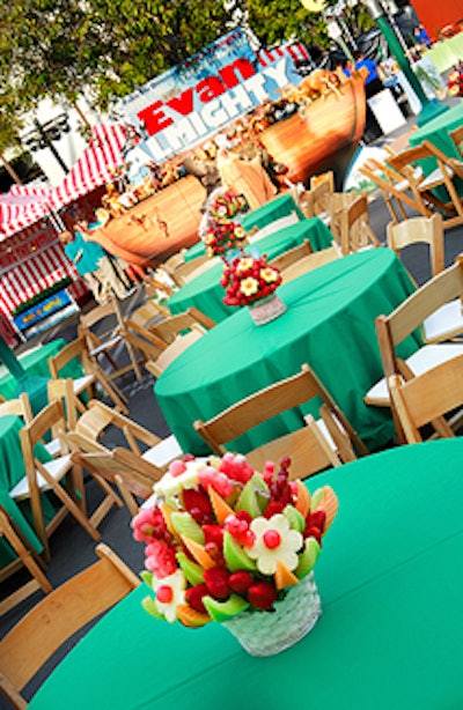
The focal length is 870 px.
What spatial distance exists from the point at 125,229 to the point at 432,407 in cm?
1333

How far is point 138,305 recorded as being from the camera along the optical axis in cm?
1541

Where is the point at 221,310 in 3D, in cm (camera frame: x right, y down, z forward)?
(-8, -37, 728)

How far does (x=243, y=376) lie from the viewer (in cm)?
410

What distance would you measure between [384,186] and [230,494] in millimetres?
6464

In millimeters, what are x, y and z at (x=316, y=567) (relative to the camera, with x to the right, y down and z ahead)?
(197, 491, 2014)

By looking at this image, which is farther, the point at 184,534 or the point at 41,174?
the point at 41,174

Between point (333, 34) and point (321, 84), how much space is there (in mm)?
6102

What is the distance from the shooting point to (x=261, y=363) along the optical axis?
4.07 meters

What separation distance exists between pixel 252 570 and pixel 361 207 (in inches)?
196

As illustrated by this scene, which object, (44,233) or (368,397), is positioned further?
(44,233)

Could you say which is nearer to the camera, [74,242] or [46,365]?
[46,365]

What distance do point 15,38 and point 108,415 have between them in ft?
50.1

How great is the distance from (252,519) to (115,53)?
713 inches

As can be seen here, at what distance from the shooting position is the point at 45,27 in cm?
1786

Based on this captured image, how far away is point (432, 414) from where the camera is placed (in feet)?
8.30

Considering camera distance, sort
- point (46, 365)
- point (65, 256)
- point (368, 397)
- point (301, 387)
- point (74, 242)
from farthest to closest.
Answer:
point (65, 256) → point (74, 242) → point (46, 365) → point (368, 397) → point (301, 387)

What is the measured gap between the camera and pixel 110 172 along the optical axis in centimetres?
1802

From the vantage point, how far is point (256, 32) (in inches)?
721

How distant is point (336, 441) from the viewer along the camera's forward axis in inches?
127

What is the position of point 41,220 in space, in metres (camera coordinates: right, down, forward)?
(-4.67, -3.31, 21.38)

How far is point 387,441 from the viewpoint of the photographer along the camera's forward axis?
4254 millimetres

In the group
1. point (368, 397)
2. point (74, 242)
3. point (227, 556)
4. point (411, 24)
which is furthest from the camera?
point (411, 24)
